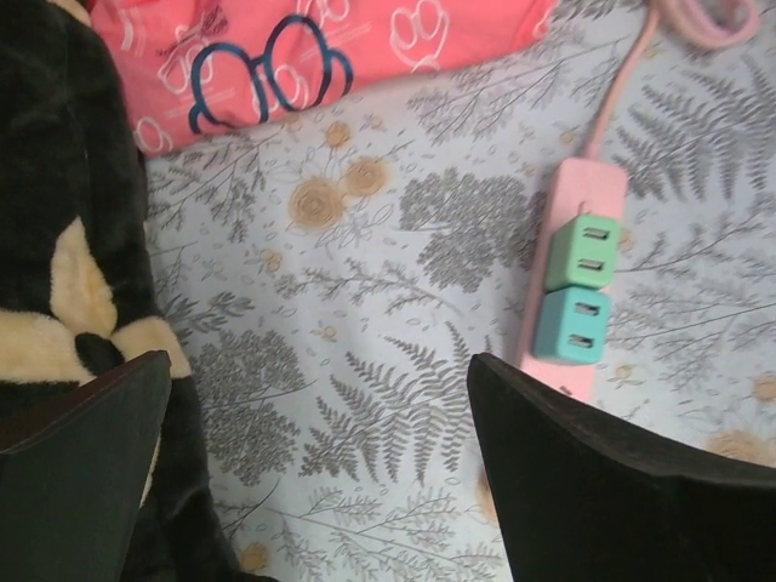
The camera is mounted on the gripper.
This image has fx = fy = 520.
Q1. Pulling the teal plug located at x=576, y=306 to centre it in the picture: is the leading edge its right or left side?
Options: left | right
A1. left

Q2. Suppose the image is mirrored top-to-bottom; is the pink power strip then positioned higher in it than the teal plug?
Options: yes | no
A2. no

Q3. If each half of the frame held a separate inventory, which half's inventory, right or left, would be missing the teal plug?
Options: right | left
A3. left

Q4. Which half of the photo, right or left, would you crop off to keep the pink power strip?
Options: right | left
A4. left

